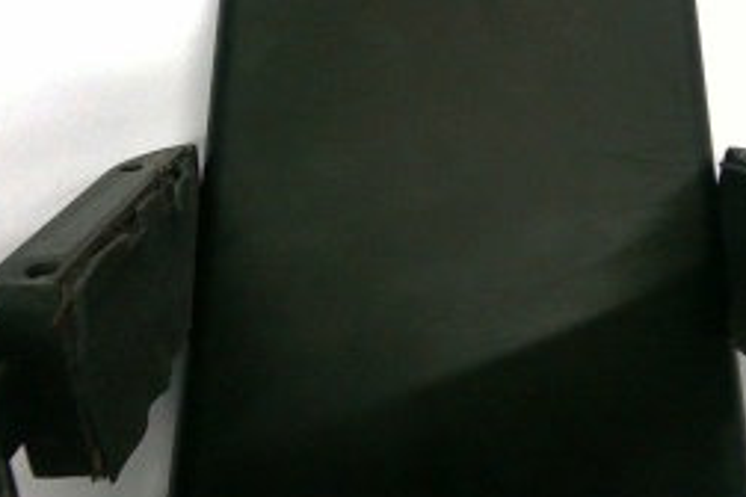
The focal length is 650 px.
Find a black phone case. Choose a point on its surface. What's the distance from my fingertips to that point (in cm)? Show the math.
Where the fingertips would meet: at (451, 206), depth ≈ 11.4 cm
Black phone case: at (463, 362), depth ≈ 9.0 cm
Ahead = object depth − fingertip depth = 9.0 − 11.4 = -2.4 cm
Right of the fingertips ≈ 0.0 cm
Down from the fingertips ≈ 2.1 cm
Total distance = √(ahead² + right² + down²) = √((-2.4)² + 0.0² + 2.1²) = 3.2 cm
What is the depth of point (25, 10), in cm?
12.5
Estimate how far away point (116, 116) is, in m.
0.120
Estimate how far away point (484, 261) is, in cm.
9.3
